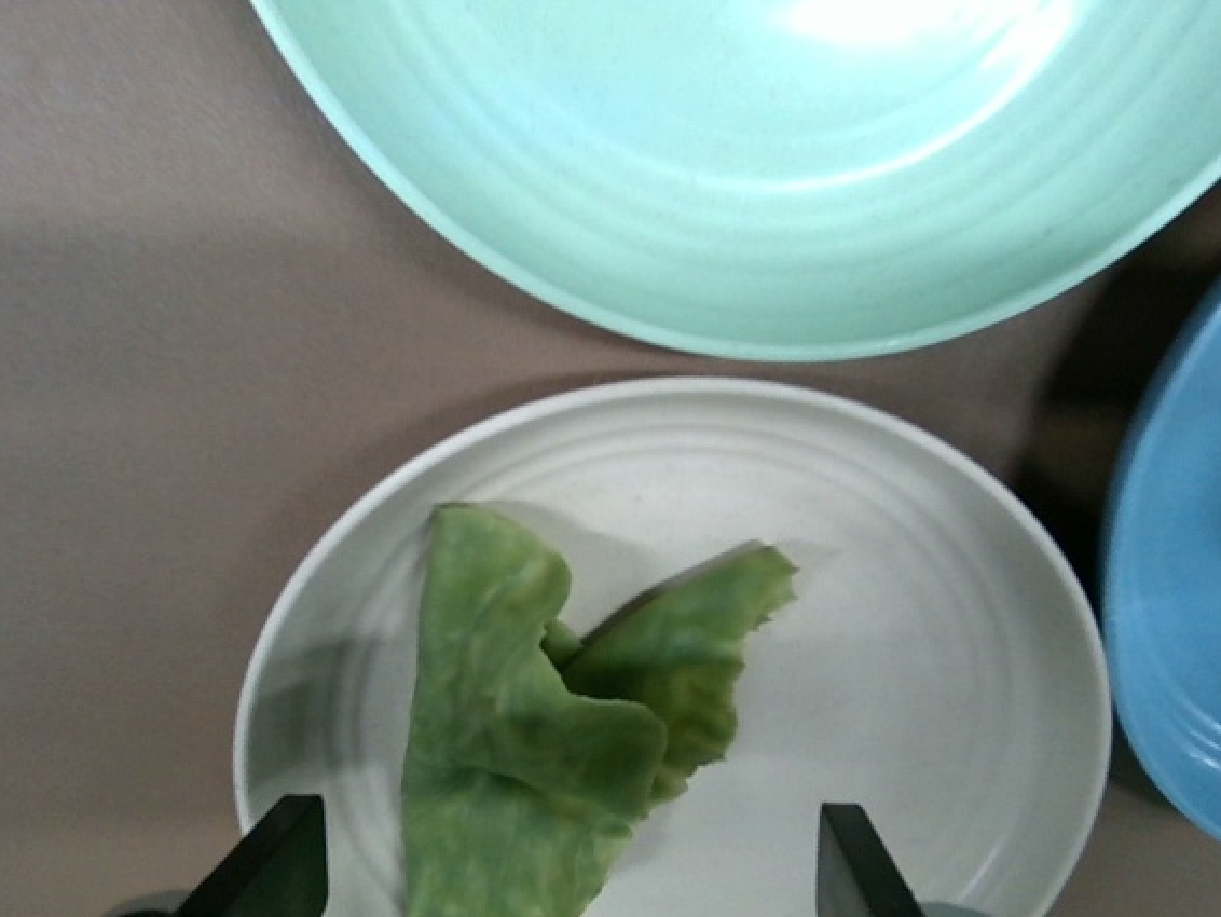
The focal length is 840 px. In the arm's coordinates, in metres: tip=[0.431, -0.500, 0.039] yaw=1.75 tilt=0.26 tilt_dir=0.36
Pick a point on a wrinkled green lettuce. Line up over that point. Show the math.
Wrinkled green lettuce: at (549, 734)
Going straight down, the gripper lands at: (573, 801)
Error right in the picture ≈ -0.004 m
Error up in the picture ≈ 0.021 m
Picture right, in the arm's axes = (cos(yaw), sin(yaw)) = (cos(1.75), sin(1.75)) = (-0.178, 0.984)
Picture up, in the arm's axes = (-sin(yaw), cos(yaw)) = (-0.984, -0.178)
Move = error right × picture right + error up × picture up = -0.004 × (-0.178, 0.984) + 0.021 × (-0.984, -0.178) = (-0.020, -0.008) m
Goal = tip + move = (0.431, -0.500) + (-0.020, -0.008) = (0.411, -0.508) m
Length of the move = √((-0.020)² + (-0.008)²) = 0.022 m
Lined up to begin with (within 0.02 m)? 0.022 ≥ 0.02, so no
